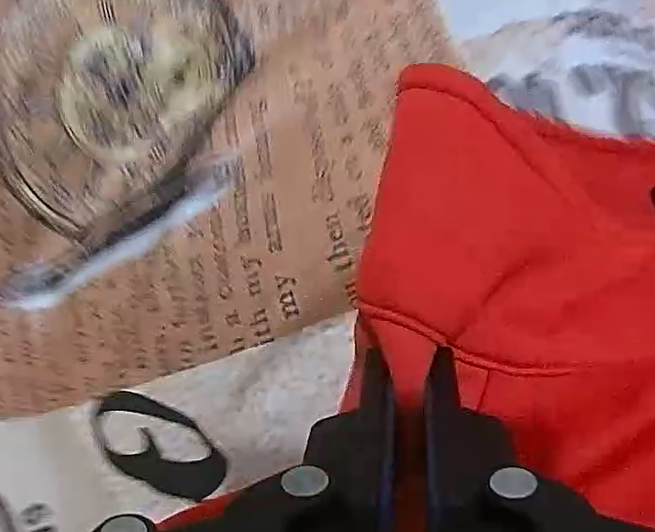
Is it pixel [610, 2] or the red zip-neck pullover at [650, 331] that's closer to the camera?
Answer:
red zip-neck pullover at [650, 331]
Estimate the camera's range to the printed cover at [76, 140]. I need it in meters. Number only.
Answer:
0.234
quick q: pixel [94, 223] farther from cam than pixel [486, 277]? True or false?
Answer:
True
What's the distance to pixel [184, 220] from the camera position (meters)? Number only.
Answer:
0.229
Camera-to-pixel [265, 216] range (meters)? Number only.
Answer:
0.215
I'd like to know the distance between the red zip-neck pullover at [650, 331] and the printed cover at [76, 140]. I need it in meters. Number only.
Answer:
0.227
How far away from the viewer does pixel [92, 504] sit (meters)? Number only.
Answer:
0.217
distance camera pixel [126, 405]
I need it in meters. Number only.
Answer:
0.221
